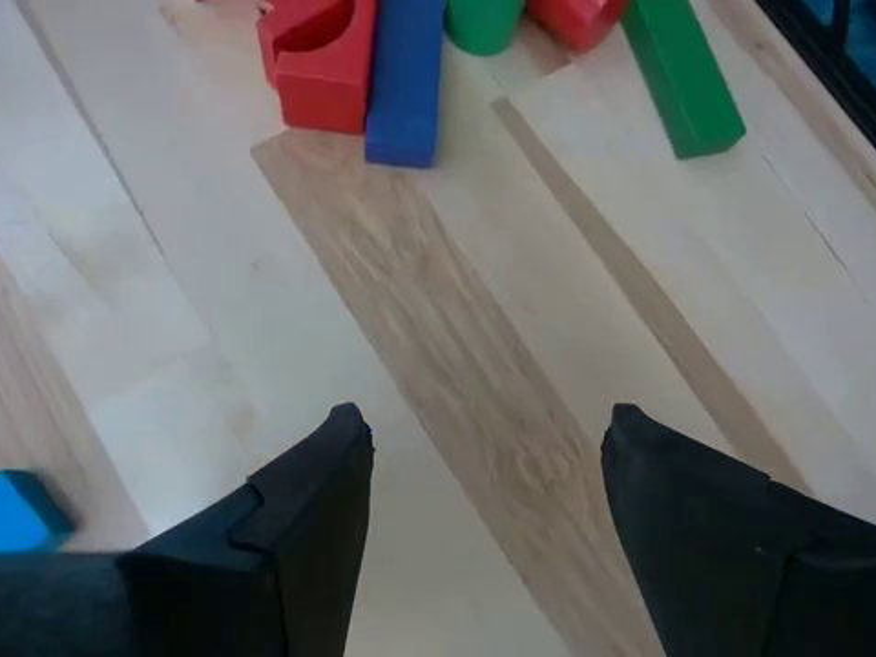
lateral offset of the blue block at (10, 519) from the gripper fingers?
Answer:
Something like 125 mm to the left.
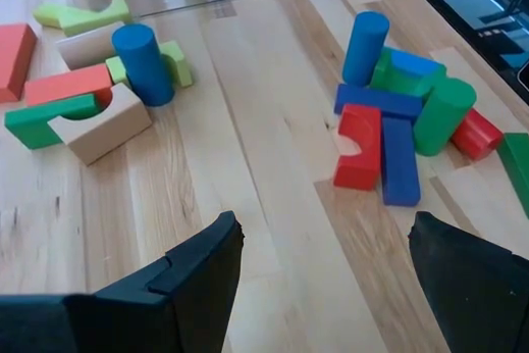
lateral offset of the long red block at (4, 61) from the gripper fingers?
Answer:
Something like 264 mm to the left.
